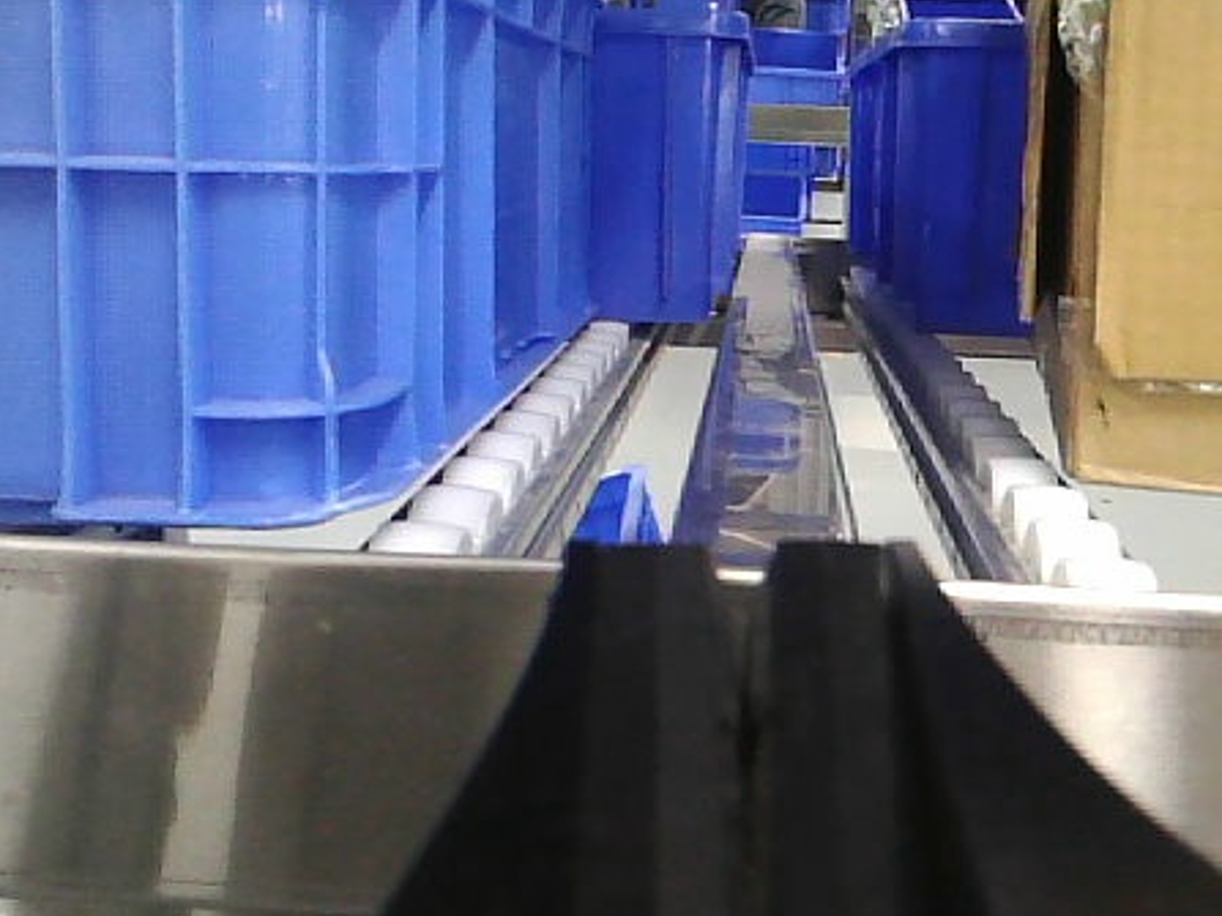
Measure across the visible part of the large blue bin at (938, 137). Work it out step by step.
Actual size ≈ 17.0 cm
Opposite edges: (936, 328), (940, 19)
Apparent size = √((940 - 936)² + (328 - 19)²) = 309 px
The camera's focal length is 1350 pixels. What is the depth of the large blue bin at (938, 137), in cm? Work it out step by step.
Distance = focal length × actual size / apparent size = 1350 × 17.0 / 309 = 74.3 cm
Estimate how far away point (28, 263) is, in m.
0.306
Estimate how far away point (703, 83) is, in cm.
72.7
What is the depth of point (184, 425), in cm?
30.6
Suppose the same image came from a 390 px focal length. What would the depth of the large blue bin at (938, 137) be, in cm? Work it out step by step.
Distance = focal length × actual size / apparent size = 390 × 17.0 / 309 = 21.5 cm
